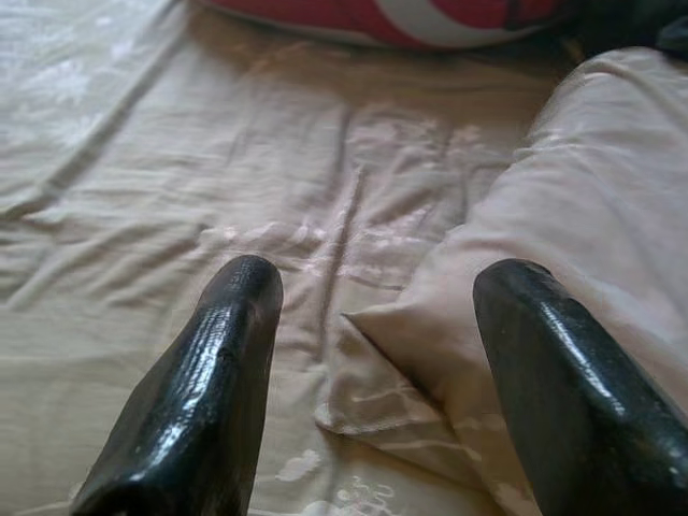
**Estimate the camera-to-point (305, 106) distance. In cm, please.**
57.5 centimeters.

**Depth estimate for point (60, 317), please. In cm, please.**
36.4 centimeters.

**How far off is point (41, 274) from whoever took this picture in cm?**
38.5 centimeters.

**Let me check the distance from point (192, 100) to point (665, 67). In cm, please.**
58.9 centimeters.

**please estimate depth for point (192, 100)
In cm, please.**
55.8 centimeters.

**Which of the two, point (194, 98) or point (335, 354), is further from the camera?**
Point (194, 98).

